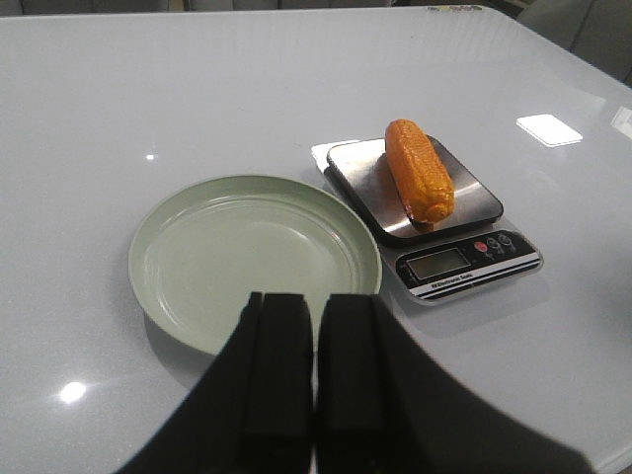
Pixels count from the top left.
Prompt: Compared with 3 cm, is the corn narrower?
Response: nope

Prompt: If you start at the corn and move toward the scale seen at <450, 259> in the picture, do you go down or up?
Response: down

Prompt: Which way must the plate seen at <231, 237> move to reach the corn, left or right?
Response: right

